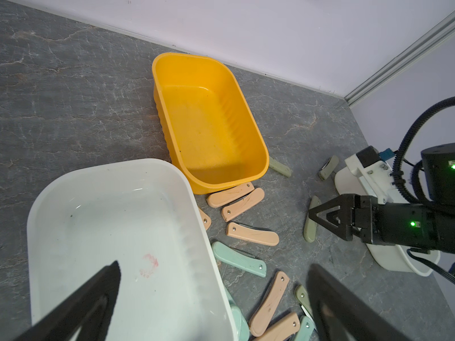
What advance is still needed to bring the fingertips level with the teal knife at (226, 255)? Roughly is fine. Roughly 143 millimetres
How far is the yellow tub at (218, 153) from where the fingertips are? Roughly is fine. Roughly 287 millimetres
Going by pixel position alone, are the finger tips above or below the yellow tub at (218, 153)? Below
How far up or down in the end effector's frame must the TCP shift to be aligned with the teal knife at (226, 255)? Down by 155 millimetres
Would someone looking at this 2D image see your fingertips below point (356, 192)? Yes
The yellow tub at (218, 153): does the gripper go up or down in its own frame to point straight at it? Down
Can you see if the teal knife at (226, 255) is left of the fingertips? No
